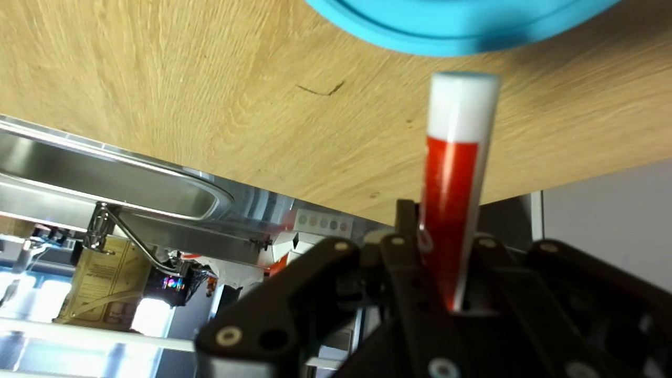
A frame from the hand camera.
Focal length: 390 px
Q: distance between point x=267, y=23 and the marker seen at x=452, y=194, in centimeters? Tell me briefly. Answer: Straight-line distance, point x=267, y=23 to the marker seen at x=452, y=194: 17.4 cm.
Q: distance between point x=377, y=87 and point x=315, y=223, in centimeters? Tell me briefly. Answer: Straight-line distance, point x=377, y=87 to point x=315, y=223: 63.4 cm.
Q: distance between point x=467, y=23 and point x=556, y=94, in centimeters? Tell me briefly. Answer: Straight-line distance, point x=467, y=23 to point x=556, y=94: 17.1 cm.
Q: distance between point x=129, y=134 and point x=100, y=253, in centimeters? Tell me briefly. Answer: Straight-line distance, point x=129, y=134 to point x=100, y=253: 61.6 cm.
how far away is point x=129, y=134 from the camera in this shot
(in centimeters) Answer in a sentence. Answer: The depth of point x=129, y=134 is 43.2 cm.
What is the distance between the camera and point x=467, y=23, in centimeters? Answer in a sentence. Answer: Point x=467, y=23 lies at roughly 11.9 cm from the camera.
